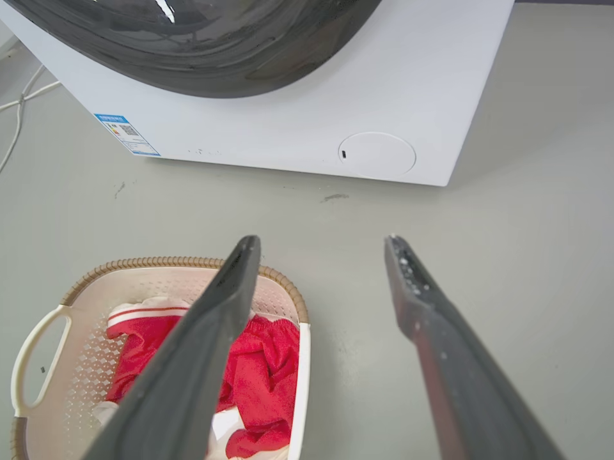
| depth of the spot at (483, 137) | 560 mm |
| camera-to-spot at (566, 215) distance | 465 mm |
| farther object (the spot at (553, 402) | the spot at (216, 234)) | the spot at (216, 234) |
